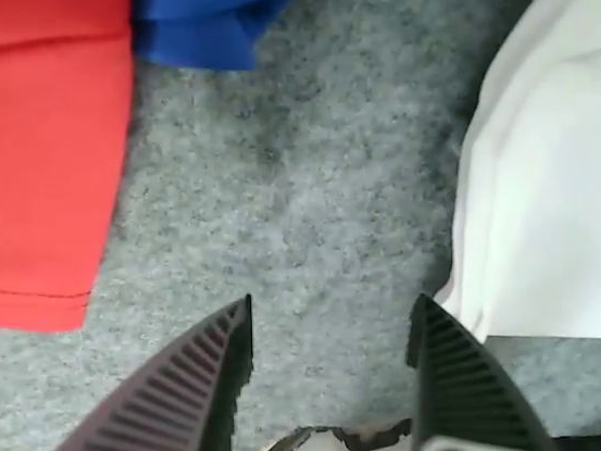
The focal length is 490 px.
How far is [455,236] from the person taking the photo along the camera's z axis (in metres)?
0.16

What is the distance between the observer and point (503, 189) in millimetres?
156

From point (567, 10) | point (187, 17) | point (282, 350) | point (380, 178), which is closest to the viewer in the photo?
point (187, 17)

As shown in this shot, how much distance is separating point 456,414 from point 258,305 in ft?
0.32

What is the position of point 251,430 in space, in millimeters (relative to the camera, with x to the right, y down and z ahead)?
(-22, 92, 219)

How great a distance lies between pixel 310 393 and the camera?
205mm

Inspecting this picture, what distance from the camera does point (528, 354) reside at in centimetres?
22.0

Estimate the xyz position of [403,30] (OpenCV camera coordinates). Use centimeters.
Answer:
(2.5, -4.8, 12.1)

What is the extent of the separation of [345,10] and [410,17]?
0.64 inches

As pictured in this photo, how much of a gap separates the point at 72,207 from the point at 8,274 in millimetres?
29

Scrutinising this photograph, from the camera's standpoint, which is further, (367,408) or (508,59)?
(367,408)

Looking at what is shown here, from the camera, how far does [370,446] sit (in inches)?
9.66

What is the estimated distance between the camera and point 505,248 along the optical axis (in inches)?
6.79

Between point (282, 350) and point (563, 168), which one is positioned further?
point (282, 350)

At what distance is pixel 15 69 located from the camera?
93mm

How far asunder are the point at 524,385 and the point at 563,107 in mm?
150

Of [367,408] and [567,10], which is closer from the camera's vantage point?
[567,10]

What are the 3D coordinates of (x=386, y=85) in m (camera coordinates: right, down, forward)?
(0.022, -0.037, 0.129)

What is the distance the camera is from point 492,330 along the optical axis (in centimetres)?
20.3

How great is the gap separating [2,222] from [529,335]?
7.79 inches

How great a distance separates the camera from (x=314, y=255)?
162mm

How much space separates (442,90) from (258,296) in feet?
0.29

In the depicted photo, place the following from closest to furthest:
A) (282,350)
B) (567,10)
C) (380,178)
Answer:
(567,10) < (380,178) < (282,350)
